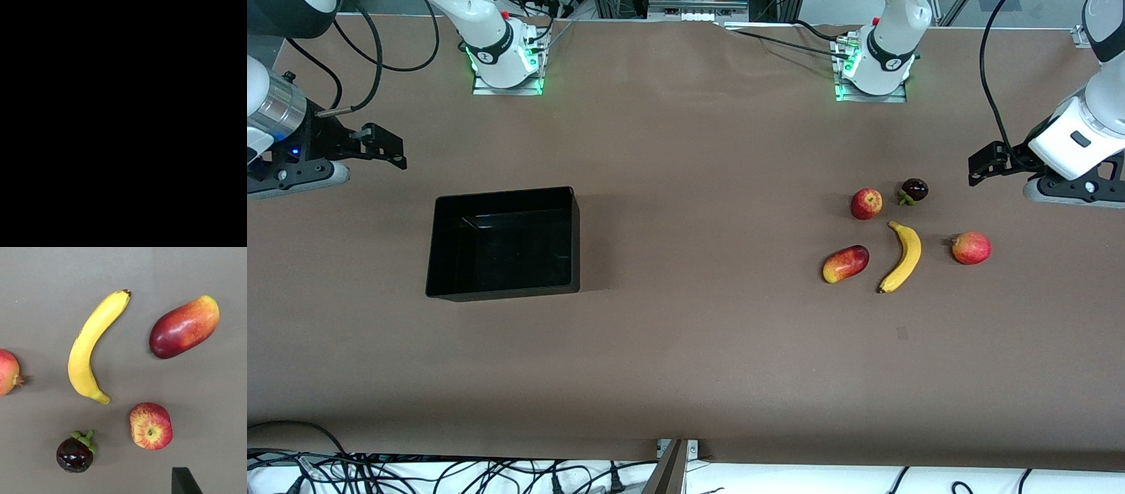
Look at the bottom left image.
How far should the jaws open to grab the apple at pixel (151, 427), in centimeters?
6.5 cm

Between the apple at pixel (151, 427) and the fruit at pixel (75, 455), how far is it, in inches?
5.2 in

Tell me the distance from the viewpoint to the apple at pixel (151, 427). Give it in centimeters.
49.8 cm

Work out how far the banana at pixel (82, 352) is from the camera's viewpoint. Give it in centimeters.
50.6 cm

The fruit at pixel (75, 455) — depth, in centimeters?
52.3 cm

